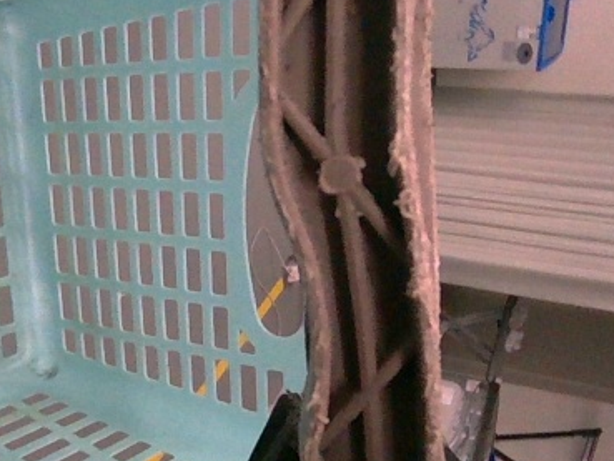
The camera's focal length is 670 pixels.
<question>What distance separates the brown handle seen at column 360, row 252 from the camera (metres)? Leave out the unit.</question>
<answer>0.075</answer>
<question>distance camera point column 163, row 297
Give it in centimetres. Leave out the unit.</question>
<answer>31.9</answer>
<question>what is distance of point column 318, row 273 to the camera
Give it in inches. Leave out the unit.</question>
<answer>2.9</answer>
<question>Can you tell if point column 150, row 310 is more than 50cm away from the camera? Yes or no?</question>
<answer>no</answer>
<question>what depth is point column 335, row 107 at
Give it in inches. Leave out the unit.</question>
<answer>3.0</answer>
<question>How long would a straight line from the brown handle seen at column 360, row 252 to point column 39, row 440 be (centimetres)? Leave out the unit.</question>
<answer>29.2</answer>
